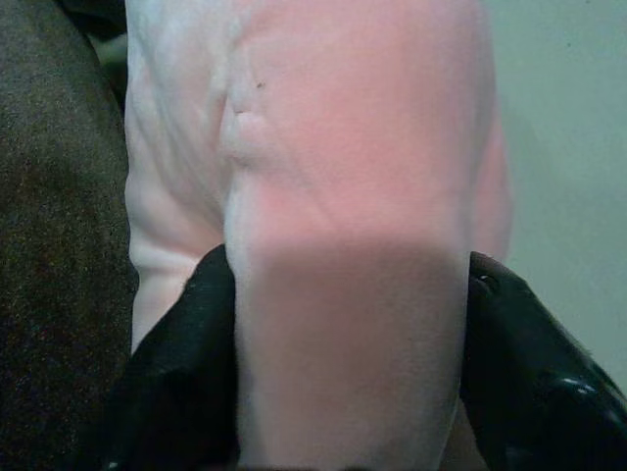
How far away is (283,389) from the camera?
65 millimetres

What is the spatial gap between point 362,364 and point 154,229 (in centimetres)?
8.7

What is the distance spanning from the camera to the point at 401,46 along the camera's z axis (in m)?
0.068

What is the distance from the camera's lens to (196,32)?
88mm

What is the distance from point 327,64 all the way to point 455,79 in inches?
0.94

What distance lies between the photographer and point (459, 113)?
72 mm

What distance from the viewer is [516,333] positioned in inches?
2.44

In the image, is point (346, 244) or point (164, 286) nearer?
point (346, 244)

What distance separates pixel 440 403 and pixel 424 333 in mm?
13

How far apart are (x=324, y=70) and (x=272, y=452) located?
6.3 centimetres

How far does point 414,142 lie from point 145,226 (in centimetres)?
9.4

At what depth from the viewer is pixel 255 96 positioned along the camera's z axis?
70mm

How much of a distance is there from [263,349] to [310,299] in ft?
0.038

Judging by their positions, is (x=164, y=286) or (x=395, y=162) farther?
(x=164, y=286)

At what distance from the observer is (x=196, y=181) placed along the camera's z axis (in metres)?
0.105

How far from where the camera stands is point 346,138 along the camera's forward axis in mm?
65

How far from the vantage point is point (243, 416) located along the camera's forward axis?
0.067 meters

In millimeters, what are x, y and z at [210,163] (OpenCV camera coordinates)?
(-24, -17, 93)

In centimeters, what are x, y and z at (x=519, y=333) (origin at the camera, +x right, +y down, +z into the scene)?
(3.2, 1.5, 6.2)

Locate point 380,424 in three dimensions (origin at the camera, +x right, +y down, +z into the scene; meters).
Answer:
(0.011, 0.030, 0.064)

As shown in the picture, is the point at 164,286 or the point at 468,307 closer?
the point at 468,307
